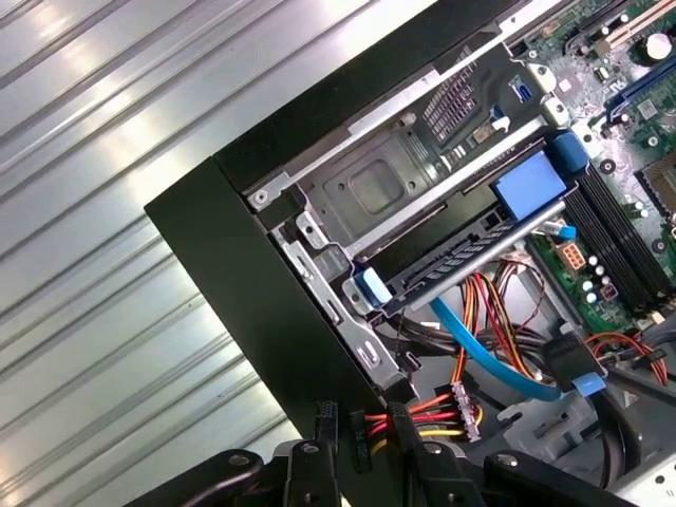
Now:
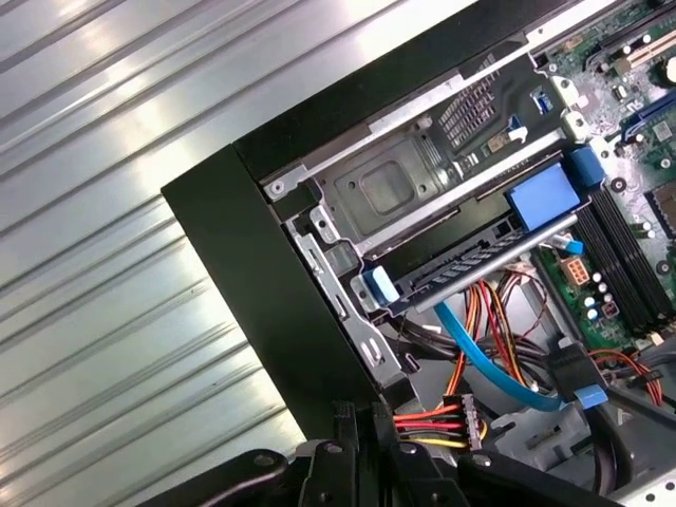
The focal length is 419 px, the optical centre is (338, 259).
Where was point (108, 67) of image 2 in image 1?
[92, 85]
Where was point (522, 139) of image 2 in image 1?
[505, 129]
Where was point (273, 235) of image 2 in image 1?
[259, 245]
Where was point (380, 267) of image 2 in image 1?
[371, 269]
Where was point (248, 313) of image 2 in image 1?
[241, 325]
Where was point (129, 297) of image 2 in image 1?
[127, 316]
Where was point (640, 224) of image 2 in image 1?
[632, 204]
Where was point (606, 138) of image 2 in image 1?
[592, 121]
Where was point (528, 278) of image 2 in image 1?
[524, 266]
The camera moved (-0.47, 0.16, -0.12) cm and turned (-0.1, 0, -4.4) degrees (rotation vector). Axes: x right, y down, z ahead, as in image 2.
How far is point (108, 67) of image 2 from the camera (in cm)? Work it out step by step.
In image 1: (92, 85)
Lens distortion: small
With the camera's turn undone = (92, 85) rotated by (0.1, 0, 4.4) degrees = (106, 66)
Parallax in x = 106 - 108 = -2 px, too small to triangulate
Depth by eye: about 33.9 cm
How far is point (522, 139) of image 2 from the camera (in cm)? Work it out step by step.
In image 1: (505, 129)
Lens distortion: small
With the camera's turn undone = (505, 129) rotated by (0.1, 0, 4.4) degrees = (515, 141)
Parallax in x = 515 - 522 = -7 px, too small to triangulate
Depth by eye: about 22.4 cm
